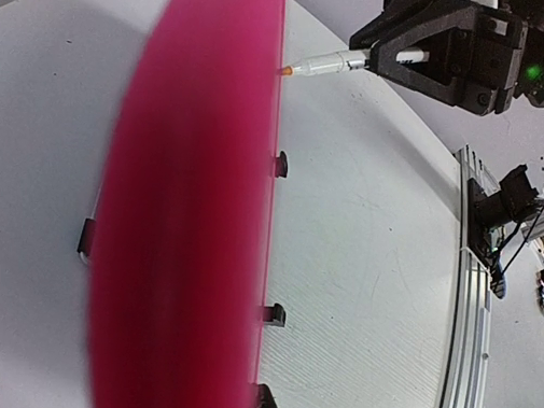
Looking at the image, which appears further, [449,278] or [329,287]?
[449,278]

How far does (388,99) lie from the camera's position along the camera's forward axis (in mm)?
670

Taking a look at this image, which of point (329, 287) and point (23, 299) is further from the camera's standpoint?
point (329, 287)

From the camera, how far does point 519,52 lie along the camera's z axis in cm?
18.2

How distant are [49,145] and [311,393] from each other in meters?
0.319

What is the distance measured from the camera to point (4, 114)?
25.3 cm

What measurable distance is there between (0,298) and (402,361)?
0.405 m

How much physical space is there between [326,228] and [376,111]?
1.004 ft

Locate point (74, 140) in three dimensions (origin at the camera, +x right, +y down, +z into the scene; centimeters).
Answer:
(-17.0, -5.6, 28.4)

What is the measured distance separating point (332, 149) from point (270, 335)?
26.9 centimetres

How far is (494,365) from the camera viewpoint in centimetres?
49.6

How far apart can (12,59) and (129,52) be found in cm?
13.2

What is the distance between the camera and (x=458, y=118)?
2.376ft

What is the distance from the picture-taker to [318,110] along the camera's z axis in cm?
50.6

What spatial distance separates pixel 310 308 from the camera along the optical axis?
34.5 cm

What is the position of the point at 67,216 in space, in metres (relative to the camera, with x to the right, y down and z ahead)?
(-0.158, 0.010, 0.253)

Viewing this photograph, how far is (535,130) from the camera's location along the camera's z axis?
0.662 m

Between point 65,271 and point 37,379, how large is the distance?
0.269 ft

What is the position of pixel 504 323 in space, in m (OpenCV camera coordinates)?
(0.441, 0.219, 0.571)

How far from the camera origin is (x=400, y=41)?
0.170 m

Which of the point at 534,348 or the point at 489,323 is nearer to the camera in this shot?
the point at 489,323

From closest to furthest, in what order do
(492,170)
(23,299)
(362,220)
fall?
(23,299) < (362,220) < (492,170)

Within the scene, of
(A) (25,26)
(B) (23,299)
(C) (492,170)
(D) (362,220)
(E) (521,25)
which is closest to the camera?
(E) (521,25)
